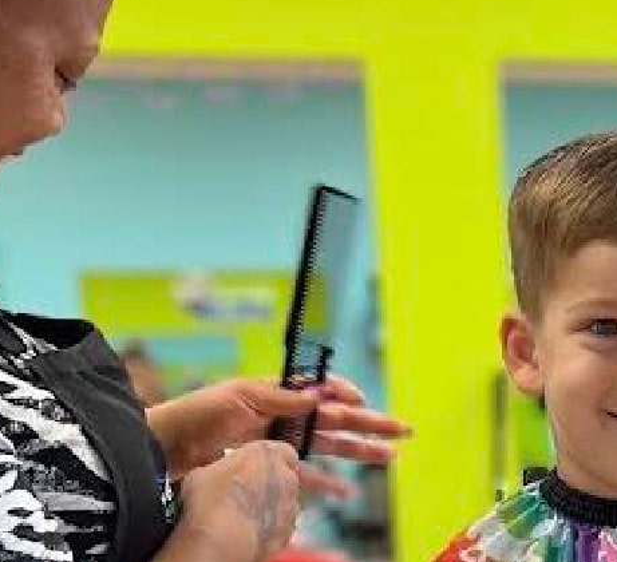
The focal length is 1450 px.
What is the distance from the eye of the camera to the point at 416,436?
3496 mm

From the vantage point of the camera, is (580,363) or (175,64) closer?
(580,363)

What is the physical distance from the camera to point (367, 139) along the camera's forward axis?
3526 millimetres

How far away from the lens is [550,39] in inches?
142

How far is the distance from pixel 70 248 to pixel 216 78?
1.77 feet

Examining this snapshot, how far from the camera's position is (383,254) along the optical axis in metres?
3.52

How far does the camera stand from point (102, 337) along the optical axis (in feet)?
3.48

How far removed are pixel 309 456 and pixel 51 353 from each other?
43cm

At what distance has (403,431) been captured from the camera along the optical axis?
144cm

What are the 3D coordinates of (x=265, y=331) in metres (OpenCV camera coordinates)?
(-0.10, 0.12, 3.45)

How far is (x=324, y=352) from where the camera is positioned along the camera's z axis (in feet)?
4.37

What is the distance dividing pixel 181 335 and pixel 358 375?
0.43 m

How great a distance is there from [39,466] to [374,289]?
266 centimetres

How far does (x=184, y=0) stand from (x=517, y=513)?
8.13 ft

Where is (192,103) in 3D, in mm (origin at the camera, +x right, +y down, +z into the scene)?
(-279, -426, 3500)

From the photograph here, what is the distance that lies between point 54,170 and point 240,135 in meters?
0.45

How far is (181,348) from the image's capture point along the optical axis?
3.44 m

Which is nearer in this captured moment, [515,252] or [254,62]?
[515,252]

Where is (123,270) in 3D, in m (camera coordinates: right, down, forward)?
(-0.43, -0.02, 3.45)

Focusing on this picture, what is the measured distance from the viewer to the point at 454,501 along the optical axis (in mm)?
3487

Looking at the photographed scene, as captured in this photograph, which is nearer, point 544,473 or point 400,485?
point 544,473
